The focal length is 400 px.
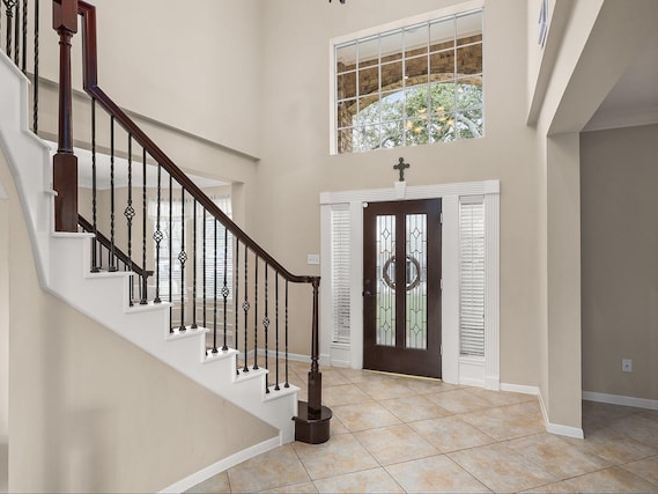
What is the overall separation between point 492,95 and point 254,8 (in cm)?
332

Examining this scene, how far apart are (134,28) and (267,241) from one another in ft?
9.07

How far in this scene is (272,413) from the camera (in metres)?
2.88

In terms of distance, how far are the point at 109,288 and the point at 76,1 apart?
1502mm

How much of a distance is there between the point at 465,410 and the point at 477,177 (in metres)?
2.33

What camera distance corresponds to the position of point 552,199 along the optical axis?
124 inches

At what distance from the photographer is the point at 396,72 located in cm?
497

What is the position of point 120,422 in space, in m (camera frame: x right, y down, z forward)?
(-1.10, 0.93, 2.11)

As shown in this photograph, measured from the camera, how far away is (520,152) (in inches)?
161

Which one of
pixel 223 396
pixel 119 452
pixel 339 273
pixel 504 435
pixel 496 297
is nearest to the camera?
pixel 119 452

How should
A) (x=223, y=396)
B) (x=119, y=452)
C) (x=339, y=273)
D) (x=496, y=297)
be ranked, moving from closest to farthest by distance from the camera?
1. (x=119, y=452)
2. (x=223, y=396)
3. (x=496, y=297)
4. (x=339, y=273)

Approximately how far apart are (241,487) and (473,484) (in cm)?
142

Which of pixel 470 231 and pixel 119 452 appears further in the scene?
pixel 470 231

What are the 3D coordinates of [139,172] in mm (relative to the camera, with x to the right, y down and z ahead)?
(-2487, -972, 5236)

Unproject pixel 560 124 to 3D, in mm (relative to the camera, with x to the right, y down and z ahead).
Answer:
(1684, -894, 2941)

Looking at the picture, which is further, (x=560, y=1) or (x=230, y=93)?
(x=230, y=93)

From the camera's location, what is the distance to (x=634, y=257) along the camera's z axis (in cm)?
368

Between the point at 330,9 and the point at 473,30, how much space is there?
69.6 inches

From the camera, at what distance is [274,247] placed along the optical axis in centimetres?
536

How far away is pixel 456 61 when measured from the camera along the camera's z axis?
459 cm

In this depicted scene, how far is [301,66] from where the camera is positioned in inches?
205

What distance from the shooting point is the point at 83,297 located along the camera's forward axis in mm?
1924

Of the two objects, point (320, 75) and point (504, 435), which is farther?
point (320, 75)
